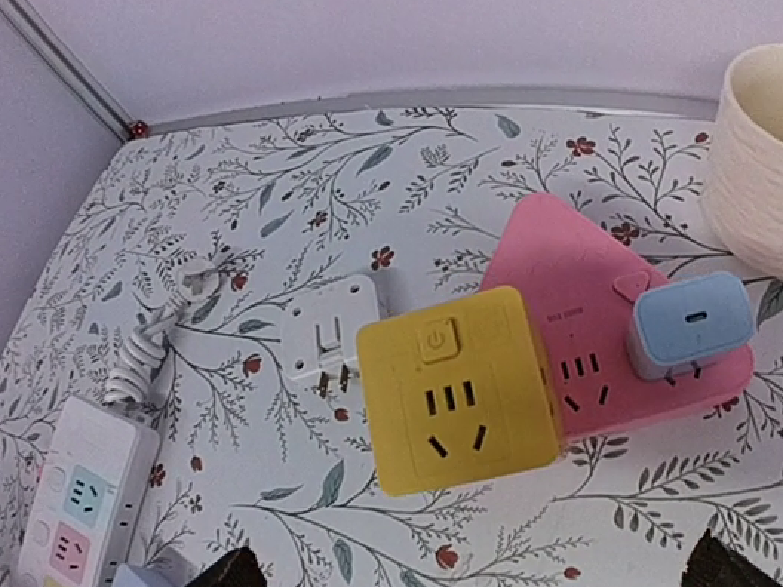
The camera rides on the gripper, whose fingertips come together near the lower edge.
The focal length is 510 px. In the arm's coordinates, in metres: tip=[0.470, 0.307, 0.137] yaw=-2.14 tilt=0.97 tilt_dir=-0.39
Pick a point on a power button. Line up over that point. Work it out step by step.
Power button: at (438, 335)
Where the gripper would land: (551, 576)
Gap right in the image ≈ -0.020 m
Gap up in the image ≈ 0.075 m
Image right, in the arm's axes = (cos(yaw), sin(yaw)) = (cos(-2.14), sin(-2.14)) = (-0.539, -0.842)
Image up, in the arm's axes = (-sin(yaw), cos(yaw)) = (0.842, -0.539)
Move = gap right × image right + gap up × image up = -0.020 × (-0.539, -0.842) + 0.075 × (0.842, -0.539) = (0.074, -0.024) m
Goal = tip + move = (0.470, 0.307) + (0.074, -0.024) = (0.544, 0.283) m
Length of the move = √(0.074² + (-0.024)²) = 0.078 m
Lined up to begin with (within 0.02 m)? 0.078 ≥ 0.02, so no
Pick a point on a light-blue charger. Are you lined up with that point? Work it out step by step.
Light-blue charger: at (691, 320)
Where the gripper would land: (551, 576)
Gap right in the image ≈ 0.064 m
Gap up in the image ≈ 0.076 m
Image right, in the arm's axes = (cos(yaw), sin(yaw)) = (cos(-2.14), sin(-2.14)) = (-0.539, -0.842)
Image up, in the arm's axes = (-sin(yaw), cos(yaw)) = (0.842, -0.539)
Move = gap right × image right + gap up × image up = 0.064 × (-0.539, -0.842) + 0.076 × (0.842, -0.539) = (0.029, -0.095) m
Goal = tip + move = (0.470, 0.307) + (0.029, -0.095) = (0.499, 0.212) m
Length of the move = √(0.029² + (-0.095)²) = 0.099 m
Lined up (within 0.02 m)? 0.099 ≥ 0.02, so no
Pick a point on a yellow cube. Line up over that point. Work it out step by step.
Yellow cube: at (454, 372)
Where the gripper would land: (551, 576)
Gap right in the image ≈ -0.015 m
Gap up in the image ≈ 0.063 m
Image right, in the arm's axes = (cos(yaw), sin(yaw)) = (cos(-2.14), sin(-2.14)) = (-0.539, -0.842)
Image up, in the arm's axes = (-sin(yaw), cos(yaw)) = (0.842, -0.539)
Move = gap right × image right + gap up × image up = -0.015 × (-0.539, -0.842) + 0.063 × (0.842, -0.539) = (0.061, -0.021) m
Goal = tip + move = (0.470, 0.307) + (0.061, -0.021) = (0.531, 0.286) m
Length of the move = √(0.061² + (-0.021)²) = 0.065 m
Lined up to begin with (within 0.02 m)? 0.065 ≥ 0.02, so no
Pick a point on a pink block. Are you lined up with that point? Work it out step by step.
Pink block: at (579, 280)
Where the gripper would land: (551, 576)
Gap right in the image ≈ 0.027 m
Gap up in the image ≈ 0.121 m
Image right, in the arm's axes = (cos(yaw), sin(yaw)) = (cos(-2.14), sin(-2.14)) = (-0.539, -0.842)
Image up, in the arm's axes = (-sin(yaw), cos(yaw)) = (0.842, -0.539)
Move = gap right × image right + gap up × image up = 0.027 × (-0.539, -0.842) + 0.121 × (0.842, -0.539) = (0.087, -0.088) m
Goal = tip + move = (0.470, 0.307) + (0.087, -0.088) = (0.557, 0.219) m
Length of the move = √(0.087² + (-0.088)²) = 0.124 m
Lined up (within 0.02 m)? 0.124 ≥ 0.02, so no
